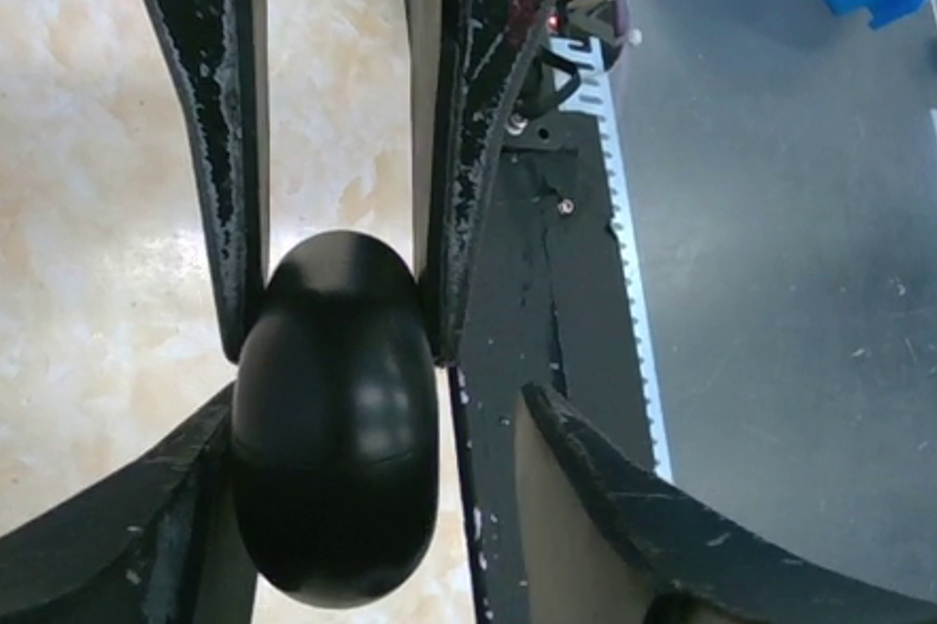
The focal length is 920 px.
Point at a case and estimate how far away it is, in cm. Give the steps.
Position in the image: (336, 419)
Endpoints: (230, 420), (436, 420)
Apparent span = 436 - 230 = 206 px
Physical span: about 2.4 cm
Depth = focal length * physical span / apparent span = 920 * 2.4 / 206 = 10.7 cm
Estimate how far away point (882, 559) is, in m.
0.562
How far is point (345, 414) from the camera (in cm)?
10.2
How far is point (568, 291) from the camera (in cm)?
48.5
